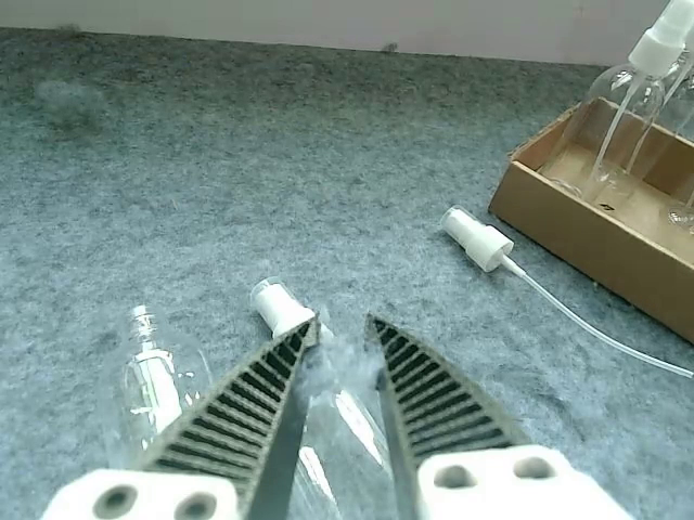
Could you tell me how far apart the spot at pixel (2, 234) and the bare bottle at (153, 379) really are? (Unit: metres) about 0.114 metres
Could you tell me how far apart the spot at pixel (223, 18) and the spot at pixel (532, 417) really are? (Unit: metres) about 0.374 metres
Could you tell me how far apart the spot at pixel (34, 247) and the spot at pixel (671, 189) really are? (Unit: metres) about 0.427 metres
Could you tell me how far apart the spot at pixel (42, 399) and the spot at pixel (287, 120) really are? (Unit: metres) about 0.237 metres
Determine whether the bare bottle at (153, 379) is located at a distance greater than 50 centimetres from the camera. no
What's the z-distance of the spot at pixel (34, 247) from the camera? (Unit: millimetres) about 236 millimetres
